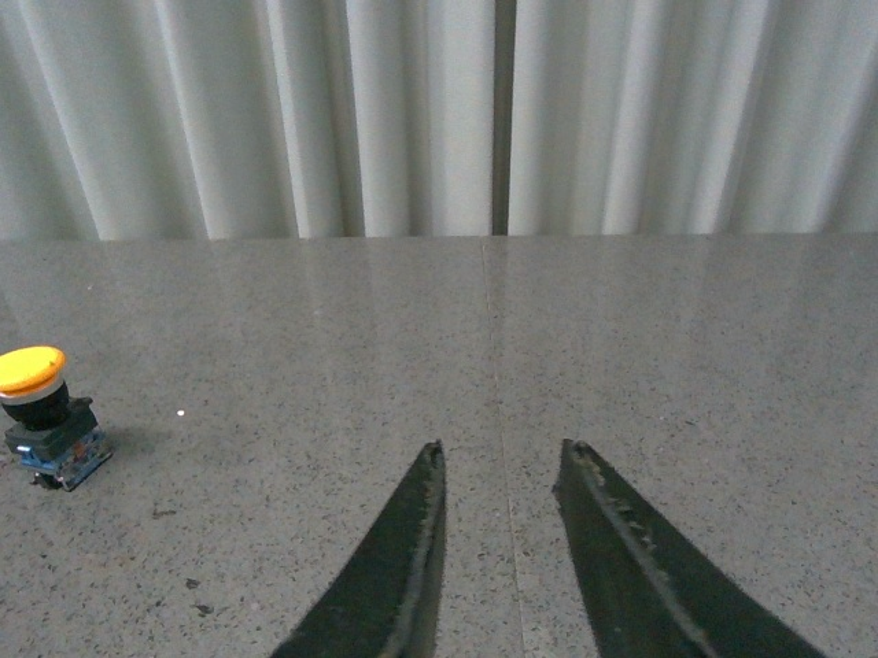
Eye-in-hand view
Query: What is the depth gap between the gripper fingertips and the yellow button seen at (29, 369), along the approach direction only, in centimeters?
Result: In the gripper's forward direction, the gap from the tips to the yellow button seen at (29, 369) measures 15.8 cm.
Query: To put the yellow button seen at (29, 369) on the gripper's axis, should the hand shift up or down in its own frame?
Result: In the tool frame, the vertical direction toward the yellow button seen at (29, 369) is down.
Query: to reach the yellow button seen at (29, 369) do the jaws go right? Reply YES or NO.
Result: NO
